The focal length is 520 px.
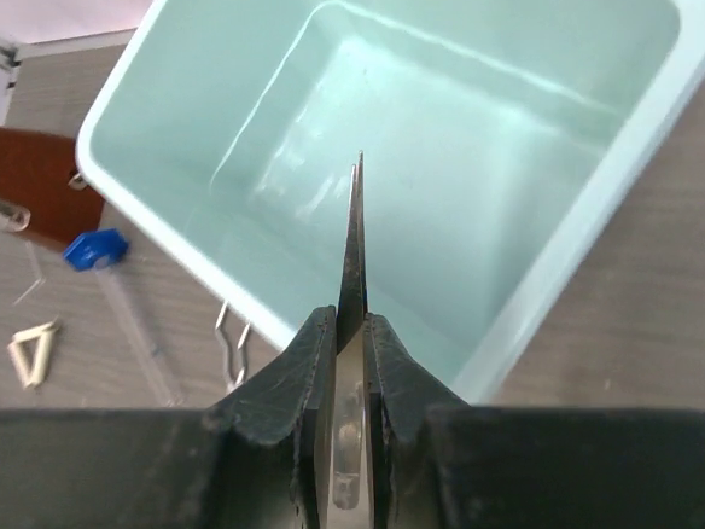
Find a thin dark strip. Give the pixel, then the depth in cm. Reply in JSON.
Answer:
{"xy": [356, 231], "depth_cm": 15.0}

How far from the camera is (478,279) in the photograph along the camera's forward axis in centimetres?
34.7

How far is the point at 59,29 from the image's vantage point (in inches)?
23.70

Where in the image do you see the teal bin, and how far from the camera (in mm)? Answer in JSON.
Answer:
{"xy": [473, 131], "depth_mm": 366}

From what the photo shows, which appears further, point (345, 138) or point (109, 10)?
point (109, 10)

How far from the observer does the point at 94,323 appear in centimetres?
49.9

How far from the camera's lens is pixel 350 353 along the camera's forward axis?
0.457 feet

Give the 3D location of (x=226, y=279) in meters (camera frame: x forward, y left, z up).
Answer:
(0.255, 0.061, -0.007)

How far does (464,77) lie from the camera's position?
36.4 cm

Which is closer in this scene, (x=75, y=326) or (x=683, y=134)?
(x=683, y=134)

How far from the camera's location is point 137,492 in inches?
1.22

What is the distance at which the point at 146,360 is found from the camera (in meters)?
0.463

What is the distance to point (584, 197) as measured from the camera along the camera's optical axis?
19.4cm

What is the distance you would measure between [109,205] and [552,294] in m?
0.461

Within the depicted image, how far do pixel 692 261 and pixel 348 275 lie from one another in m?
0.247

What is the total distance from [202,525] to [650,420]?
0.030 m

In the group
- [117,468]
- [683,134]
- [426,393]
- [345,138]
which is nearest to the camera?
[117,468]

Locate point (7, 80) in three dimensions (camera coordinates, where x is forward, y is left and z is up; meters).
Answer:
(0.657, 0.435, 0.233)

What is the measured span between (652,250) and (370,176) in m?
0.196
